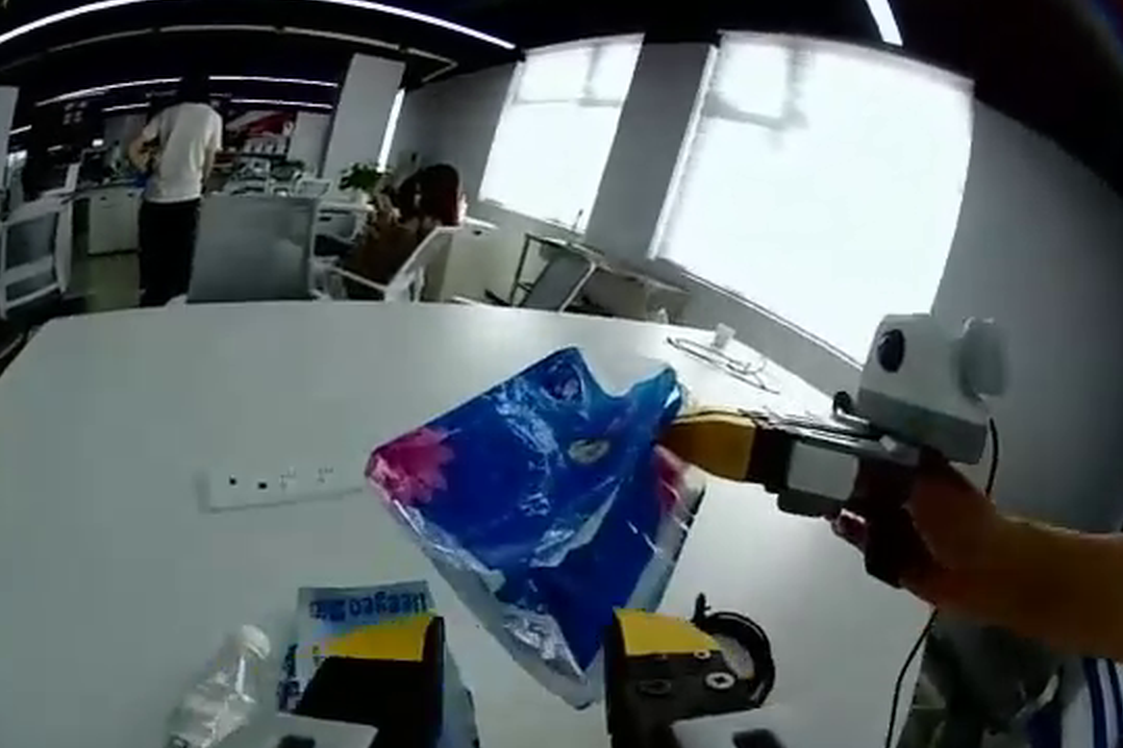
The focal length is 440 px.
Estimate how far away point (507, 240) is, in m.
3.46
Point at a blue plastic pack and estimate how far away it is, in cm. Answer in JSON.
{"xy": [538, 492], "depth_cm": 15.1}
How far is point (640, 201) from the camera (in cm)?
265.7
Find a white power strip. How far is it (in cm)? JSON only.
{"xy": [228, 488], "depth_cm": 36.0}
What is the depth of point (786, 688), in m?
0.31
